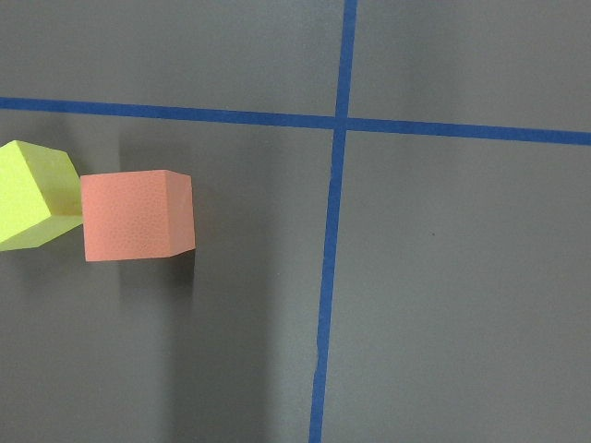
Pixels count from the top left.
| pixel x=533, y=405 vs the orange block at pixel x=137, y=215 farther | Pixel x=533, y=405 |
| range to pixel x=126, y=36 | 0.352 m |
| pixel x=290, y=321 distance from lens | 0.352 m |
| Euclidean distance pixel x=290, y=321 to the orange block at pixel x=137, y=215 | 0.149 m |
